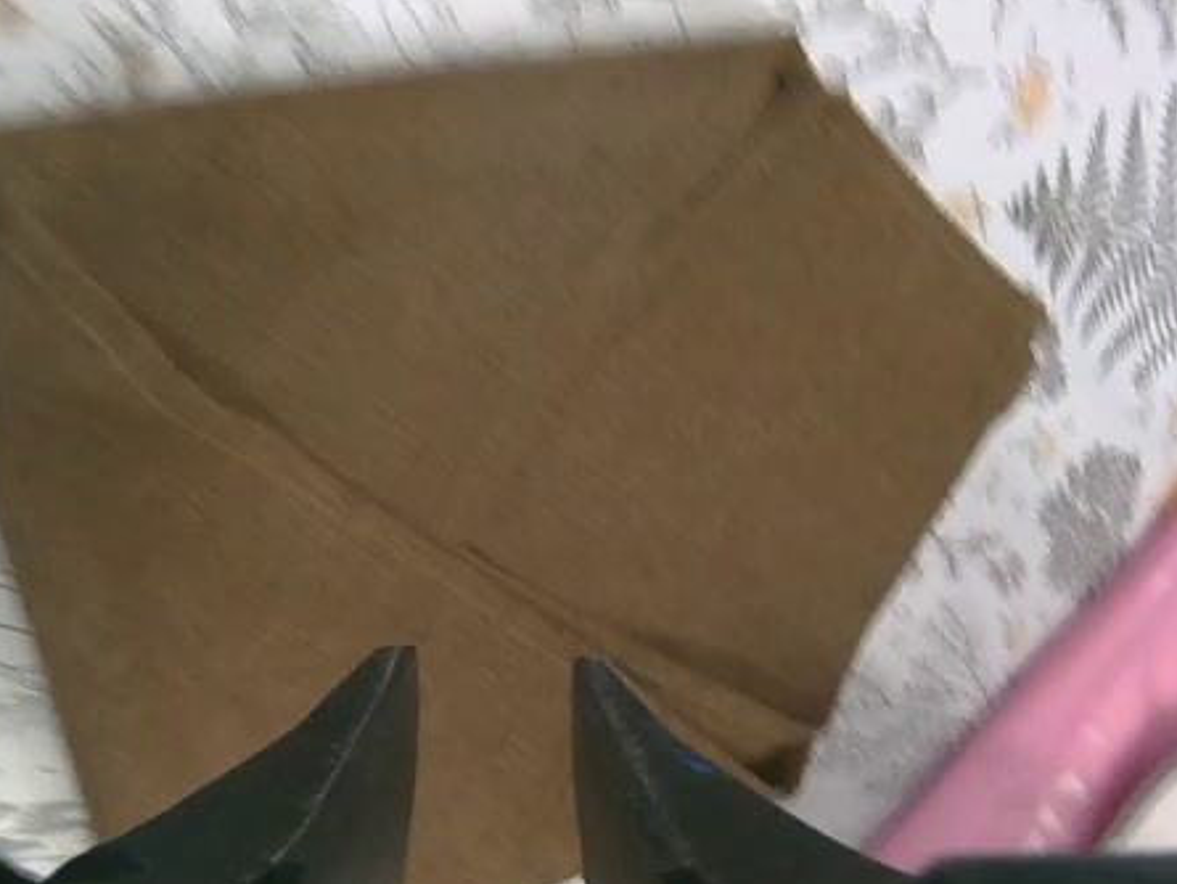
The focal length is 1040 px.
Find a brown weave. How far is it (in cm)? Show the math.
Pixel: (517, 369)
Endpoints: (438, 78), (547, 883)
Size in pixels = √((547 − 438)² + (883 − 78)²) = 812 px
True size ≈ 23.4 cm
Depth = focal length × true size ÷ size in pixels = 1040 × 23.4 ÷ 812 = 30.0 cm
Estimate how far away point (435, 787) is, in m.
0.299
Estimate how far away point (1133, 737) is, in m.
0.437
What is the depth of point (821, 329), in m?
0.319
